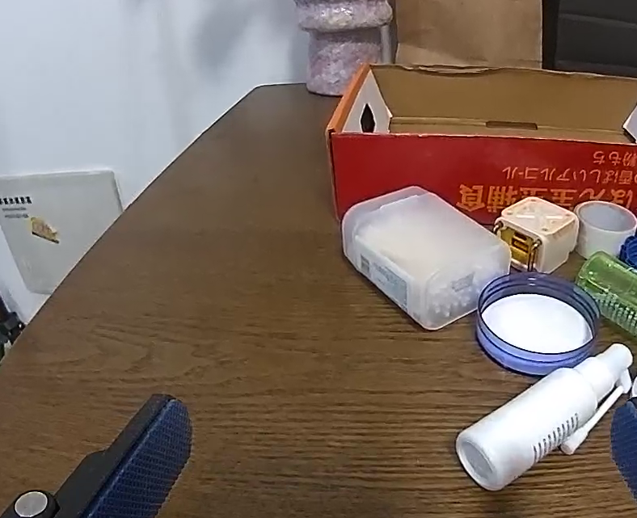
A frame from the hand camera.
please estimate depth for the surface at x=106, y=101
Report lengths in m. roughly 0.839 m
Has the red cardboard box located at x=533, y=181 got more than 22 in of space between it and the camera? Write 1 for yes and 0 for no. 0
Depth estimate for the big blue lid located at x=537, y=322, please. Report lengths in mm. roughly 247 mm
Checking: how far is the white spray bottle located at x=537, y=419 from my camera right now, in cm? roughly 17.3 cm
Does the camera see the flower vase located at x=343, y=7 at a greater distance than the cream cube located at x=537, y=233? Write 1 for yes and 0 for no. 1
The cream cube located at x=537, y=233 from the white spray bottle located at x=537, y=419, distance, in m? roughly 0.132 m
